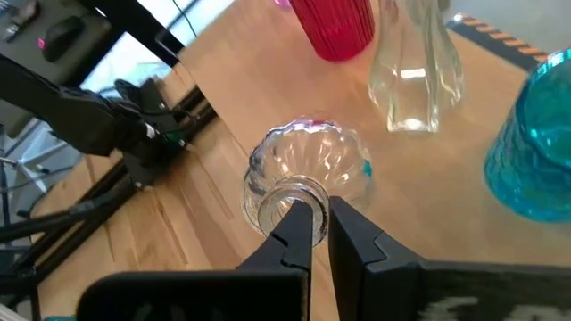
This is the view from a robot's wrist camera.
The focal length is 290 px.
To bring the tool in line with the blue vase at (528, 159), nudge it right.
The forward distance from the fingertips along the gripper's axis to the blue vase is 0.023 m.
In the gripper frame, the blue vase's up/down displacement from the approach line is 0.012 m up.
